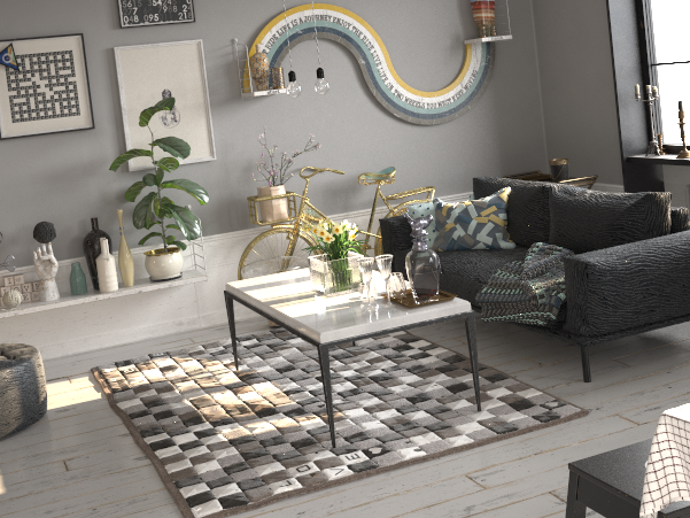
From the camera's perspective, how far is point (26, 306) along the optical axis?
6.19 meters

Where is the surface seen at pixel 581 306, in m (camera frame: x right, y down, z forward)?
(1.10, 0.22, 4.78)

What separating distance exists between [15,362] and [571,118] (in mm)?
4263

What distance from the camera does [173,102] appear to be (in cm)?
619

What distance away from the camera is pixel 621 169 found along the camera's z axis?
693 centimetres

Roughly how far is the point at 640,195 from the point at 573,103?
221 cm

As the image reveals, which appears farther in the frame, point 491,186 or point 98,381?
point 491,186

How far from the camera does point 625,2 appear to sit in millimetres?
6688

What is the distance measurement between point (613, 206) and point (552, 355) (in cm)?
84

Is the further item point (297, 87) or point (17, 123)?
point (17, 123)

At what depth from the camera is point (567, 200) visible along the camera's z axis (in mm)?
5691

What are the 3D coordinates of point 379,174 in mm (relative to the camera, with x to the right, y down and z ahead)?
(237, -584, 6968)

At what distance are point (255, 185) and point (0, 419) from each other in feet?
8.24

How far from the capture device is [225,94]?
265 inches

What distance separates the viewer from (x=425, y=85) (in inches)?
287

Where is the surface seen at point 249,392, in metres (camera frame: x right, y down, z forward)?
(-0.48, 0.66, 5.25)

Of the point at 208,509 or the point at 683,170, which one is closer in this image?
the point at 208,509

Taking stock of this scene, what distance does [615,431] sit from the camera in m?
4.23

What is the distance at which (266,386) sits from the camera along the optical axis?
531cm

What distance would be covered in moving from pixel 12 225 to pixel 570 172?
3932 millimetres

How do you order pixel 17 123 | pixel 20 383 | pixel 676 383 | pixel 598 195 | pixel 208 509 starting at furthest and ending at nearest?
pixel 17 123, pixel 598 195, pixel 20 383, pixel 676 383, pixel 208 509

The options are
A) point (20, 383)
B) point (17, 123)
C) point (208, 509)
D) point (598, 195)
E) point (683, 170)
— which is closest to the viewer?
point (208, 509)

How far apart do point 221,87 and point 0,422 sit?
2702mm
